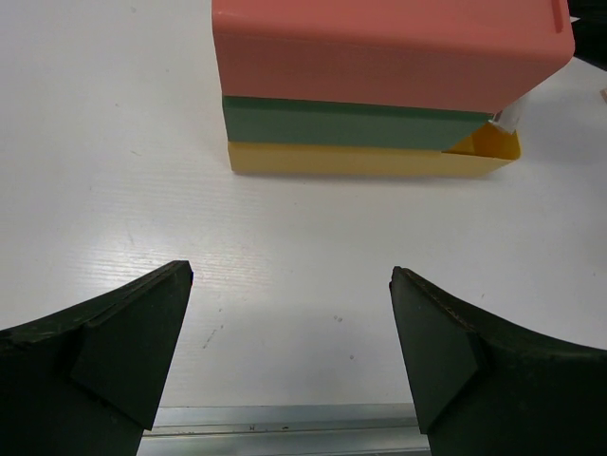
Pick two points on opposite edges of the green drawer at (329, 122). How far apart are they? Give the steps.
Actual span ~ 19.3 cm
Edges: (225, 118), (477, 129)
Apparent span = sqrt((477 - 225)**2 + (129 - 118)**2) = 252 px
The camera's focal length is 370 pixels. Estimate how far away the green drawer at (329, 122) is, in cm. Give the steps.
Distance from the camera = focal length * actual span / apparent span = 370 * 19.3 / 252 = 28.3 cm
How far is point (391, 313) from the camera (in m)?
0.387
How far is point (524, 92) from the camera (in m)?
0.239
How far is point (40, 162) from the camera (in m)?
0.363
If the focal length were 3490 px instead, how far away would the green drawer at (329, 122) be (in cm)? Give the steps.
Distance from the camera = focal length * actual span / apparent span = 3490 * 19.3 / 252 = 267.3 cm
